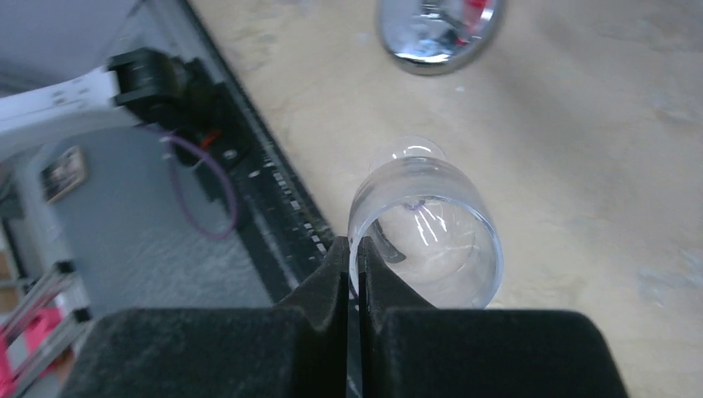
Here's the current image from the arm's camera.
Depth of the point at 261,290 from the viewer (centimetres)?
Somewhere near 51.2 cm.
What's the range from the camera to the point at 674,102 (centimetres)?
That's 32.6 cm.
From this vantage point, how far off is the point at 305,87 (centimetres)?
Maybe 49.8 cm.
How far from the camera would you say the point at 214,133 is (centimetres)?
54.9 cm, roughly.
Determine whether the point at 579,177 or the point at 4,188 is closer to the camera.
The point at 579,177 sits closer.
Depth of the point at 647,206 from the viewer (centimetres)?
33.2 cm from the camera.
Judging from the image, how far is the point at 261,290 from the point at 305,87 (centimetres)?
It's about 29.2 cm.
